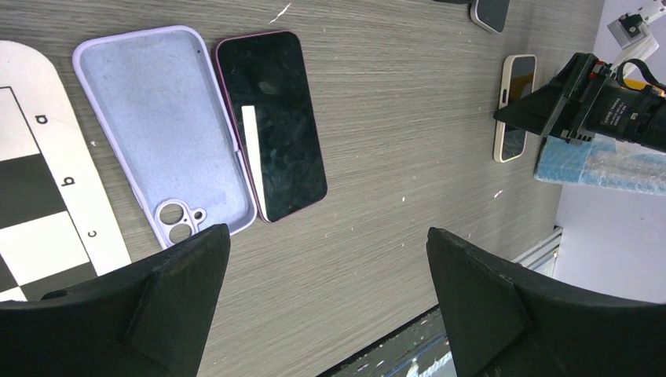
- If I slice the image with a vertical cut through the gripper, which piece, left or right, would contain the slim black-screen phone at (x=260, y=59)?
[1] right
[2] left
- 2
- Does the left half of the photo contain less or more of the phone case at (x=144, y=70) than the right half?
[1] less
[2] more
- 2
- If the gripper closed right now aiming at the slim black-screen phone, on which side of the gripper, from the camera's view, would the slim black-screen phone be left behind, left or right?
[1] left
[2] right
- 1
